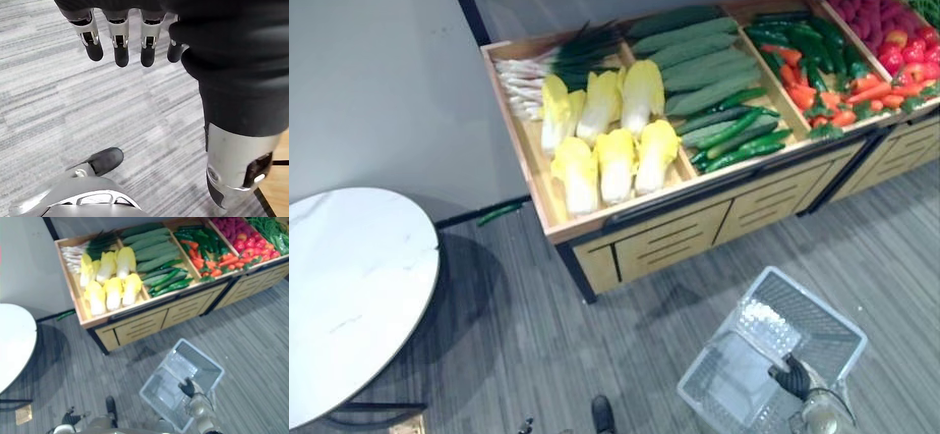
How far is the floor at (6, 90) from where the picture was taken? Depth: 516 mm.
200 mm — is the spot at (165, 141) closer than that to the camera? no
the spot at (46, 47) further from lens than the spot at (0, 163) yes
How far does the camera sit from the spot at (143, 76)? About 636 mm from the camera.
